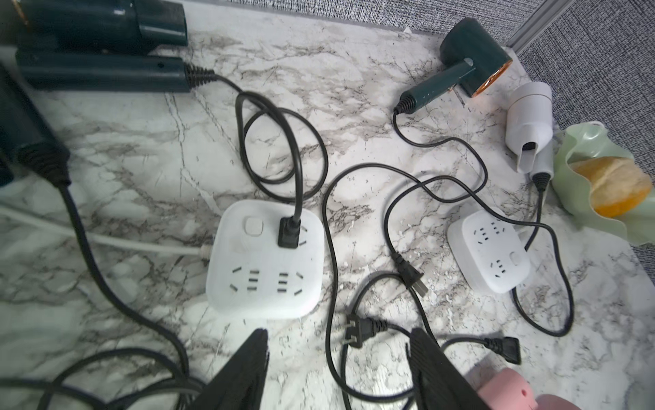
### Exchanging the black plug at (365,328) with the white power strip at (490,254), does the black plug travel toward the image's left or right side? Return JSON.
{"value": "right"}

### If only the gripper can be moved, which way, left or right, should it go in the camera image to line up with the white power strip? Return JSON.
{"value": "right"}

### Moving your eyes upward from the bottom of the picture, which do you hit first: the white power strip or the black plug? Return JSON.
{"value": "the black plug"}

